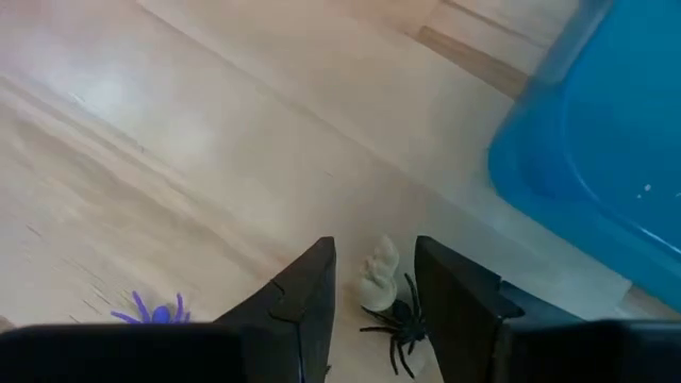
Operator: If I exchange the positions of the black spider at pixel x=401, y=318 and the purple spider at pixel x=158, y=313, which way does the purple spider at pixel x=158, y=313 travel in this photo, left or right?
A) left
B) right
Robot: B) right
Operator: Cutting a strip off one side of this photo to lose the purple spider at pixel x=158, y=313 but keep the pale whitish ghost trinket at pixel x=377, y=279, which side should I cut, right or left?
A) left
B) right
Robot: A) left
